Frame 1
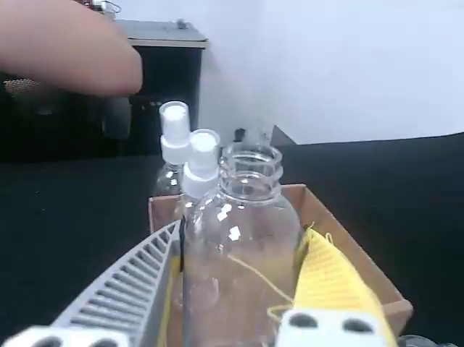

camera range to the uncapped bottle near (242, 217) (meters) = 0.10
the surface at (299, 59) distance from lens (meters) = 1.14
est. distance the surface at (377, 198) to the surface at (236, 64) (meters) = 1.20
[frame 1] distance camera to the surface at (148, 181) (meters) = 0.43
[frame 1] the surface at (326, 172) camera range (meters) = 0.49
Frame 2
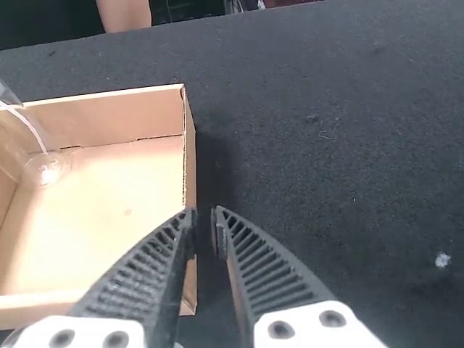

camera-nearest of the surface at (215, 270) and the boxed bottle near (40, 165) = surface at (215, 270)
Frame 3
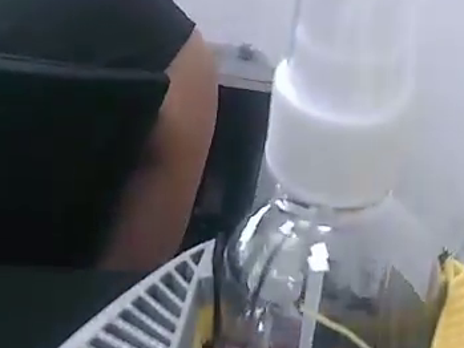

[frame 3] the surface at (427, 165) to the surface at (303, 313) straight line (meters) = 1.18
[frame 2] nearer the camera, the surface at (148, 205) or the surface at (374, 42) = surface at (148, 205)
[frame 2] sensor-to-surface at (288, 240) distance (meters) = 0.22
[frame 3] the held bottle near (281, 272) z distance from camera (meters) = 0.11
